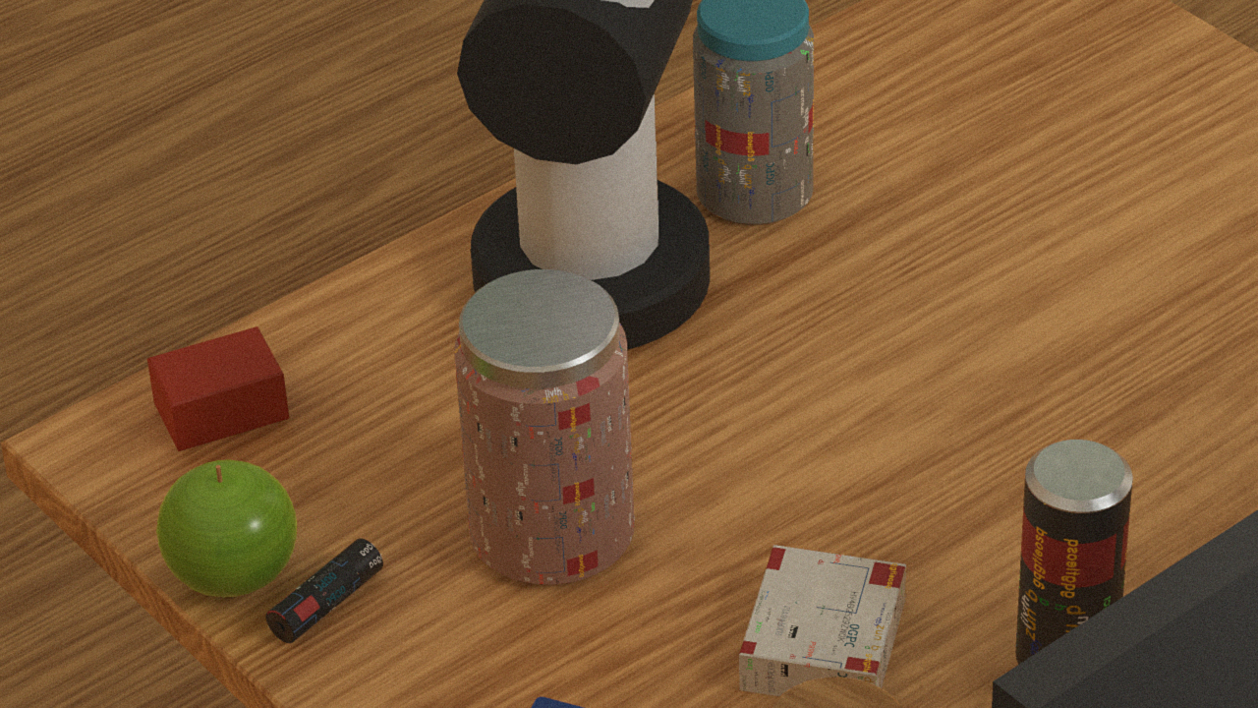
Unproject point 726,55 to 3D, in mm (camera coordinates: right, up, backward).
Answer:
(57, 172, -2057)

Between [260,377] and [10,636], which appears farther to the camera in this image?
[10,636]

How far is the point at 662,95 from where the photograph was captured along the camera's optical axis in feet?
11.46

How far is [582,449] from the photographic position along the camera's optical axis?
1.84m

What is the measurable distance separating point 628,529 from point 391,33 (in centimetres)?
174.5

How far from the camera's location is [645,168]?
6.623ft

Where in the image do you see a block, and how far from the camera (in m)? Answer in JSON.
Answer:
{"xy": [218, 388], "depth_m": 1.982}

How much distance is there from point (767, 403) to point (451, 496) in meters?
0.19

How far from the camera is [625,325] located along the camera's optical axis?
203.5 cm

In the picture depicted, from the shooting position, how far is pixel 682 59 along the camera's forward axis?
11.612ft

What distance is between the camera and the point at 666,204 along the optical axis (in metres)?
2.10

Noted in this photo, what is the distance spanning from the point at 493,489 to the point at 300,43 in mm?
1778

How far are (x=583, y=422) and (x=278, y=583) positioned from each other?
0.20 metres

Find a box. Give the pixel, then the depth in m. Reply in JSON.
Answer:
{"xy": [821, 620], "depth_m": 1.839}

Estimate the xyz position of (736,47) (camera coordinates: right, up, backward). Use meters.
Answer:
(0.062, 0.176, -2.050)

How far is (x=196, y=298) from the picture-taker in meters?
3.28

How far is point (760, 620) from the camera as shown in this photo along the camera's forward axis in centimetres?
184.0

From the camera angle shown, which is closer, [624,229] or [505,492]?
[505,492]

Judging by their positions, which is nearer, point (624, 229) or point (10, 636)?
point (624, 229)
